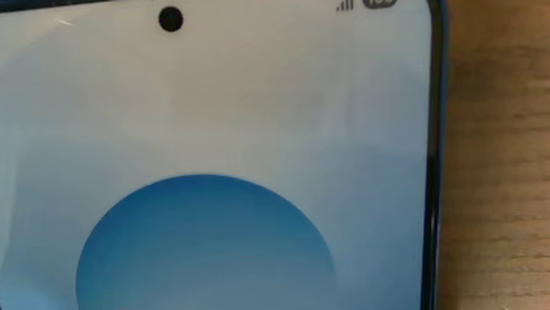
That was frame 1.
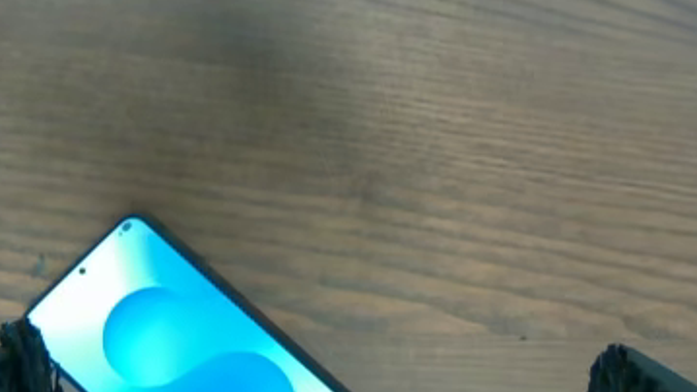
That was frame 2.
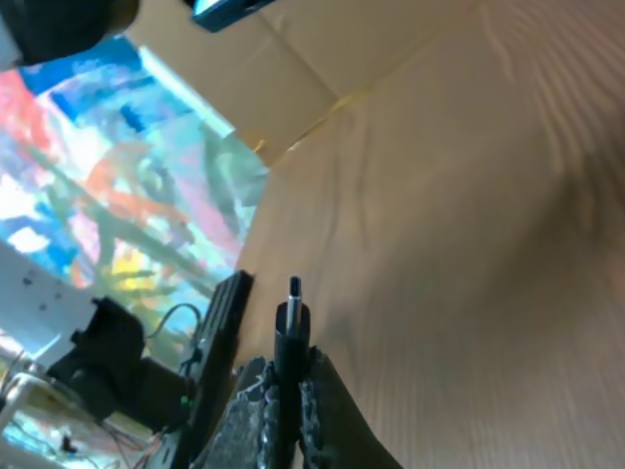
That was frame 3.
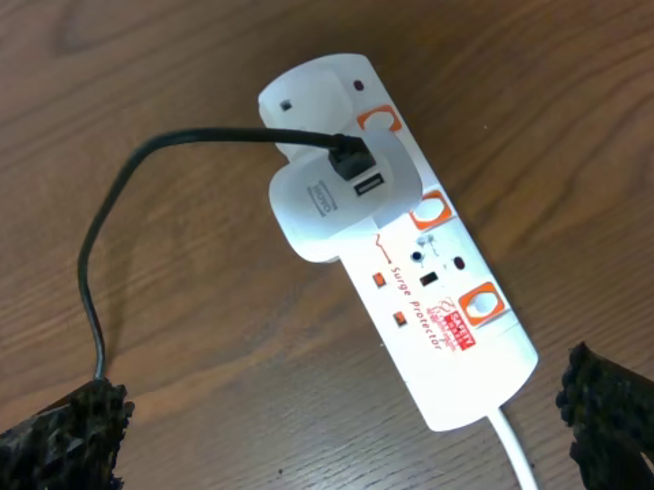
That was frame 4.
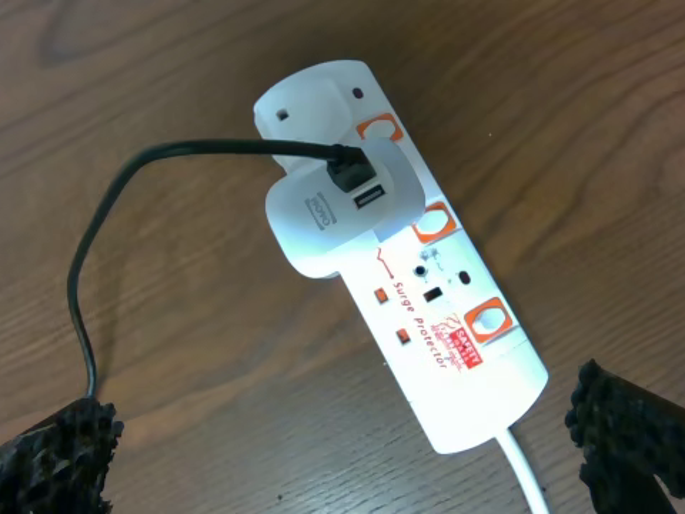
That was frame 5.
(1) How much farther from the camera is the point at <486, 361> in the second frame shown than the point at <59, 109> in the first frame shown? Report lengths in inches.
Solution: 10.3 in
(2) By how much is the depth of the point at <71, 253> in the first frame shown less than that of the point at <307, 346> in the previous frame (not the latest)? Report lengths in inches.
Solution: 7.1 in
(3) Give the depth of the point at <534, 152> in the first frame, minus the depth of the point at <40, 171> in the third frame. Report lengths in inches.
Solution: -38.8 in
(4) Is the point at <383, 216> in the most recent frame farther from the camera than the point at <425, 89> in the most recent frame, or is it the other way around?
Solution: the point at <425, 89> in the most recent frame
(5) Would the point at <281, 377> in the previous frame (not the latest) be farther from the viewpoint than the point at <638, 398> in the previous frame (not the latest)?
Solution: yes
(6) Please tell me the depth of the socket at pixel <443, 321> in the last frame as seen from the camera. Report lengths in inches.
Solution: approximately 8.9 in
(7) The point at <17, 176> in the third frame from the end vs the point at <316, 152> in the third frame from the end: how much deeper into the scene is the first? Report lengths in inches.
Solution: approximately 13.9 in
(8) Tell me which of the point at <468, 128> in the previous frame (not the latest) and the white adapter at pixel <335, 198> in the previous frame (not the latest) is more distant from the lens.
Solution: the point at <468, 128> in the previous frame (not the latest)
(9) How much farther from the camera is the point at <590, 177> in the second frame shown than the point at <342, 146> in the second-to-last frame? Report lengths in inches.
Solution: 8.4 in
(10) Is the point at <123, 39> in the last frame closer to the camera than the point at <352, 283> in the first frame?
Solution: no
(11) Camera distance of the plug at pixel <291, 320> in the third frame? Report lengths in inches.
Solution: approximately 3.4 in
